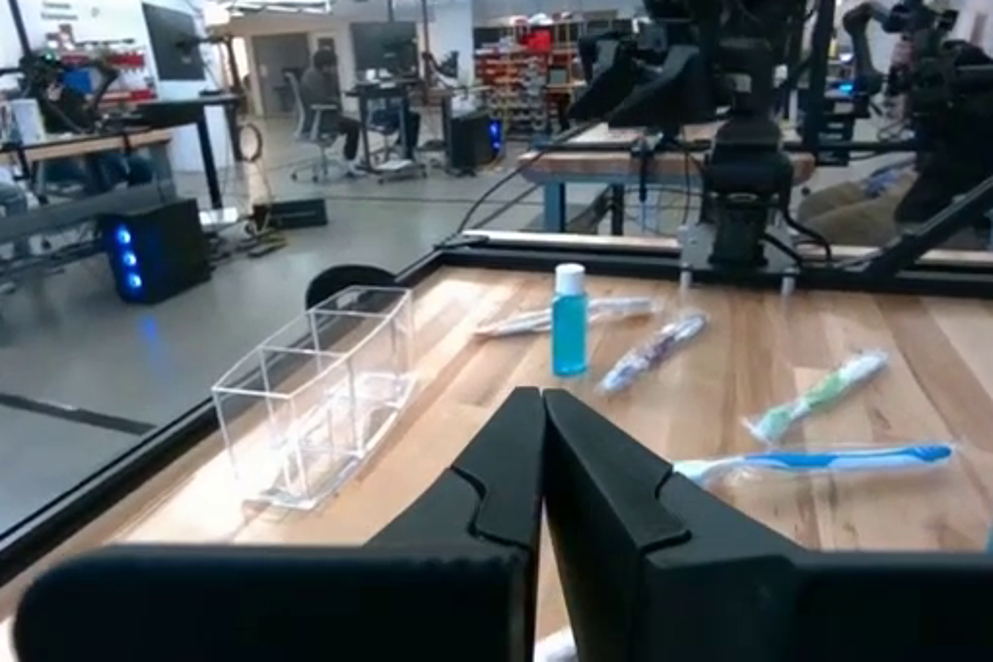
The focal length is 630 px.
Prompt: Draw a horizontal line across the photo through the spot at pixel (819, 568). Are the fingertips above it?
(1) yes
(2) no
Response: (1)

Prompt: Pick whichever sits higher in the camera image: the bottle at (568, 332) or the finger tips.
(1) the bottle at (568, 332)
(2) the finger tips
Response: (1)

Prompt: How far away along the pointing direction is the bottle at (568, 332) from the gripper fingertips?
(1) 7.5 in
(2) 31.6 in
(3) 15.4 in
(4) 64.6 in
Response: (3)

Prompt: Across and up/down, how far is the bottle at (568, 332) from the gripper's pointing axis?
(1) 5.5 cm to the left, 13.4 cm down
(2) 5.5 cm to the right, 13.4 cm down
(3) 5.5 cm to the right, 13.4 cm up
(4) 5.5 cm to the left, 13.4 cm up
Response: (2)

